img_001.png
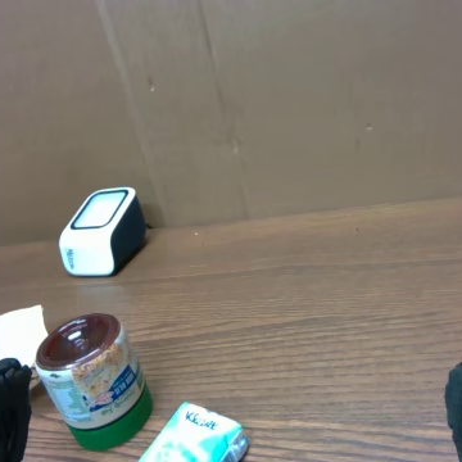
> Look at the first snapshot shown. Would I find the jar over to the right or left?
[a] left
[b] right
a
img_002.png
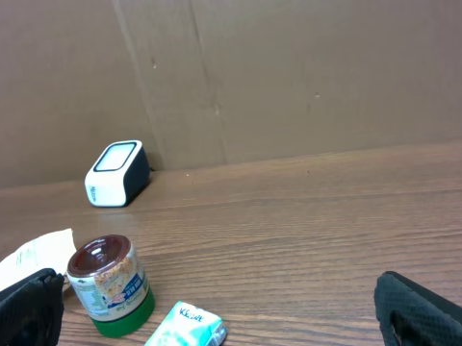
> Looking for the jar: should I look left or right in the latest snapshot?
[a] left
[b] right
a
